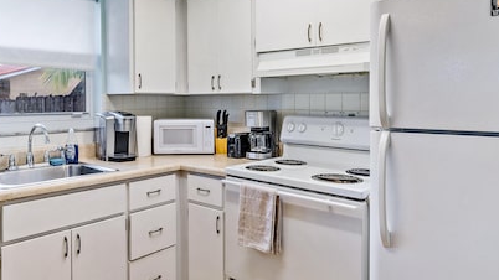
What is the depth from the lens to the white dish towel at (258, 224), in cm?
191.5
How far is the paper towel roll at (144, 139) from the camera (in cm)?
277.1
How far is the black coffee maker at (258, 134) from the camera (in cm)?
254.3
